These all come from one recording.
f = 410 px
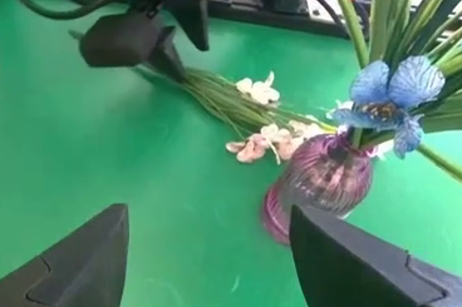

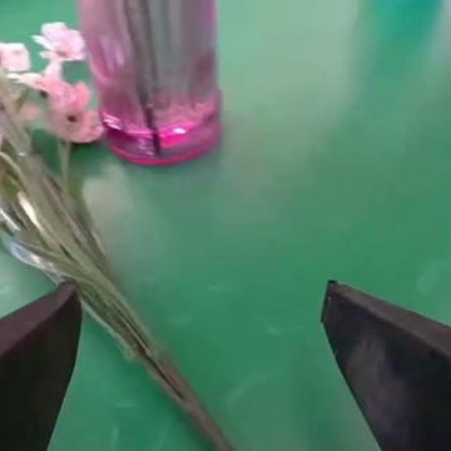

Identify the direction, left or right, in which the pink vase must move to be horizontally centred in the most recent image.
right
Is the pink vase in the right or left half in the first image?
right
